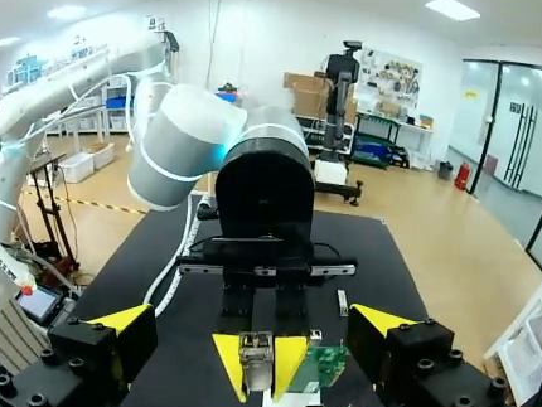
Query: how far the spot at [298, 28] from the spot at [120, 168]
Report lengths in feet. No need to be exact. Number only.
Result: 10
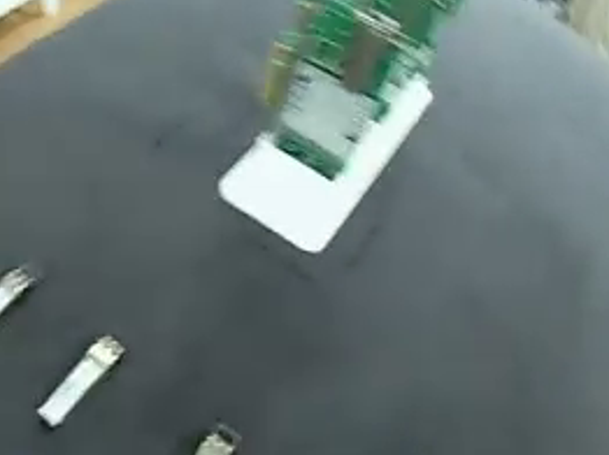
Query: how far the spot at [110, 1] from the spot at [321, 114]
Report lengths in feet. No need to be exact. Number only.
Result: 1
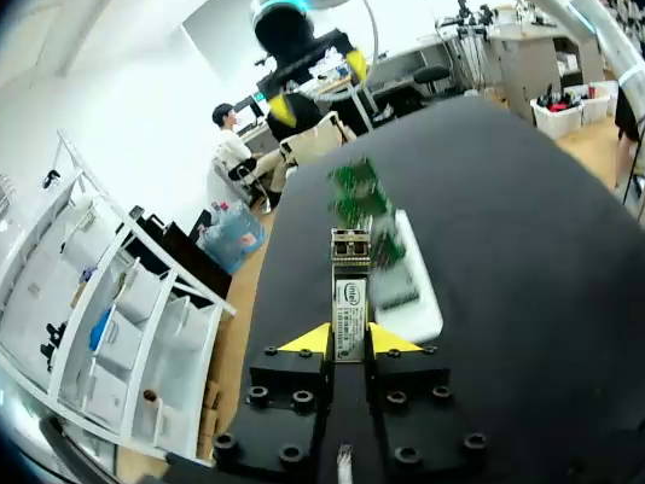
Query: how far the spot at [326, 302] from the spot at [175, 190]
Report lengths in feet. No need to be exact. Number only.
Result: 8
